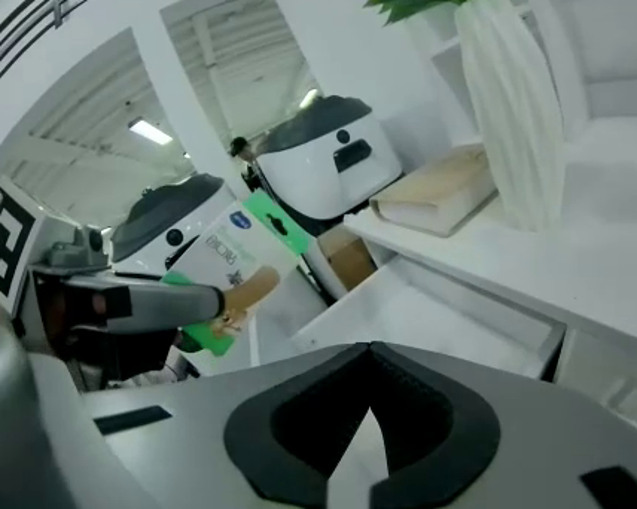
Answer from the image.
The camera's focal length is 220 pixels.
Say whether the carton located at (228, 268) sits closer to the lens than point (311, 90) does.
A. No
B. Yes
B
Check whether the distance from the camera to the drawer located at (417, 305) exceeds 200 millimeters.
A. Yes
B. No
A
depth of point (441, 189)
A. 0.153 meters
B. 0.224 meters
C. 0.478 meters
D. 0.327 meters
B
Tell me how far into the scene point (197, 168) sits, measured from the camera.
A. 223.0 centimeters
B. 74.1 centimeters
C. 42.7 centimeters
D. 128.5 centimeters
D
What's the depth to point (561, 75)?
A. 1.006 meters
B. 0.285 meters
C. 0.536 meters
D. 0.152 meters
D
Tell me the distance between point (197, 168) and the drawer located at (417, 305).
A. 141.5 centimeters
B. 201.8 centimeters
A
